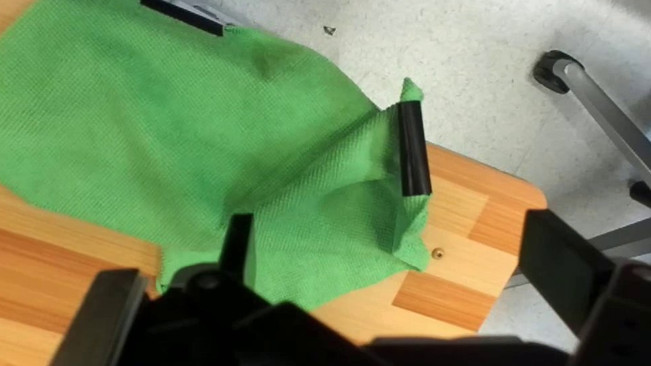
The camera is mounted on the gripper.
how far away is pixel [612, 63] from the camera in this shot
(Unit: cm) ~92.0 centimetres
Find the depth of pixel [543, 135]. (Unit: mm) ~956 millimetres
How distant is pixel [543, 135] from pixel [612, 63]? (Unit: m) ~0.172 metres
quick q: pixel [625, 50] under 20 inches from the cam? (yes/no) no
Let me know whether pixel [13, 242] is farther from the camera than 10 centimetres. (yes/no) yes
